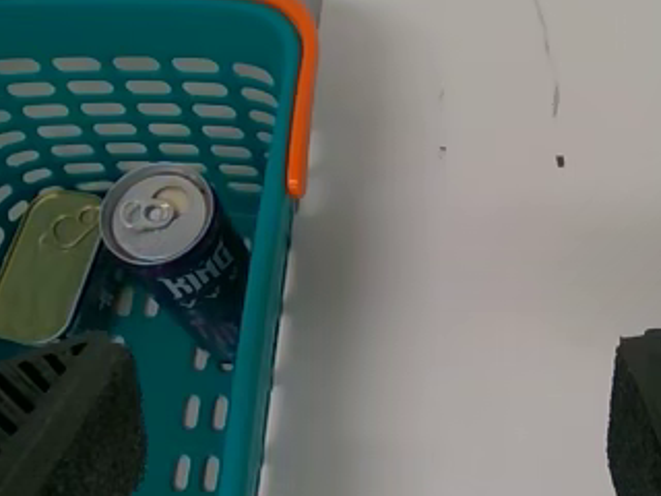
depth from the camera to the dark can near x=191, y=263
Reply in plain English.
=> Looking through the camera, the dark can near x=191, y=263 is about 388 mm away.
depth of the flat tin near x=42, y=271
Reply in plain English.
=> Looking through the camera, the flat tin near x=42, y=271 is about 514 mm away.
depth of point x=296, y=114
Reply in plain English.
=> Looking through the camera, point x=296, y=114 is about 340 mm away.
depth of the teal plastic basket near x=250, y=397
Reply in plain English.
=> Looking through the camera, the teal plastic basket near x=250, y=397 is about 293 mm away.
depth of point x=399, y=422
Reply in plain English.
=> Looking through the camera, point x=399, y=422 is about 346 mm away.
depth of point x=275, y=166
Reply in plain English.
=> Looking through the camera, point x=275, y=166 is about 333 mm away.
